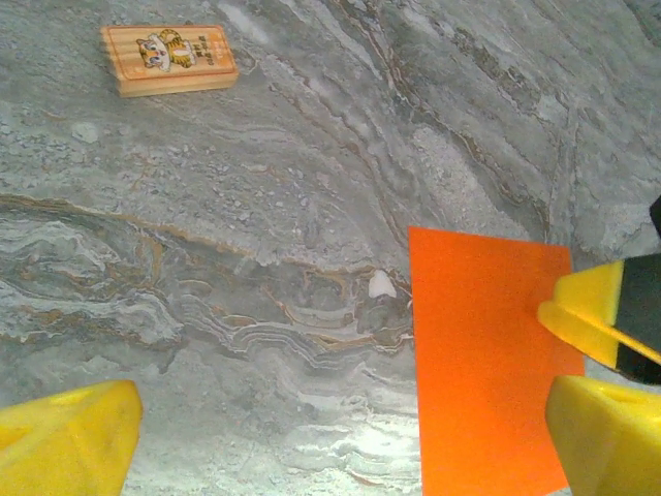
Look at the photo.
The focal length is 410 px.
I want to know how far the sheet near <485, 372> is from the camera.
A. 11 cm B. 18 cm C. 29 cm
C. 29 cm
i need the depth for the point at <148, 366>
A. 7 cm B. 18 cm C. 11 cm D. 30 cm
B. 18 cm
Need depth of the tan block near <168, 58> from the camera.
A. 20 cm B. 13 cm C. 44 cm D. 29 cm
A. 20 cm
